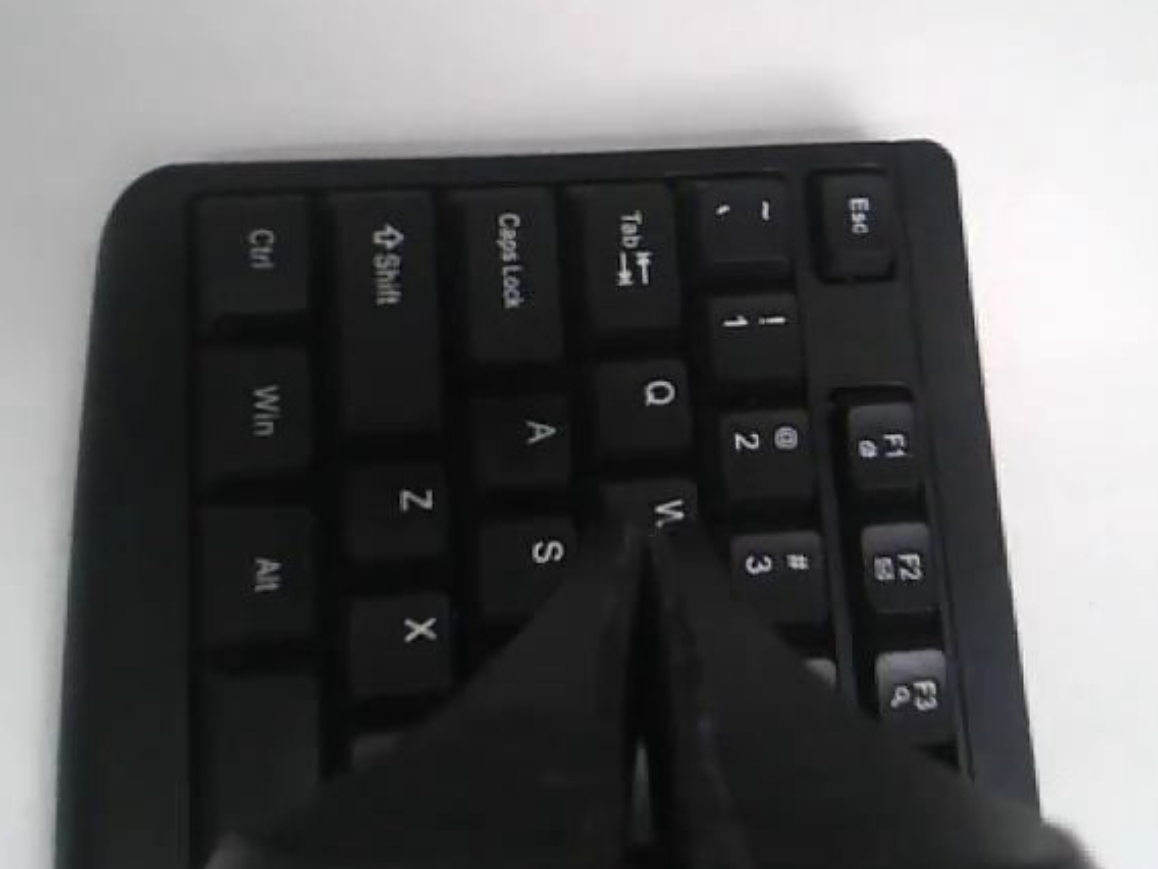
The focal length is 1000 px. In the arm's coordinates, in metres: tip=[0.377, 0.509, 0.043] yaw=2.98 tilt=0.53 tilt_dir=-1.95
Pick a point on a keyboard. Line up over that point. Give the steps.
Keyboard: pixel (380, 376)
Going straight down, the gripper lands at: (594, 611)
Offset right in the image ≈ -0.035 m
Offset up in the image ≈ 0.036 m
Image right, in the arm's axes = (cos(yaw), sin(yaw)) = (cos(2.98), sin(2.98)) = (-0.987, 0.161)
Image up, in the arm's axes = (-sin(yaw), cos(yaw)) = (-0.161, -0.987)
Move = offset right × image right + offset up × image up = -0.035 × (-0.987, 0.161) + 0.036 × (-0.161, -0.987) = (0.029, -0.041) m
Target = tip + move = (0.377, 0.509) + (0.029, -0.041) = (0.406, 0.468) m
Distance to move = √(0.029² + (-0.041)²) = 0.050 m
Lined up to begin with (within 0.02 m)? 0.050 ≥ 0.02, so no
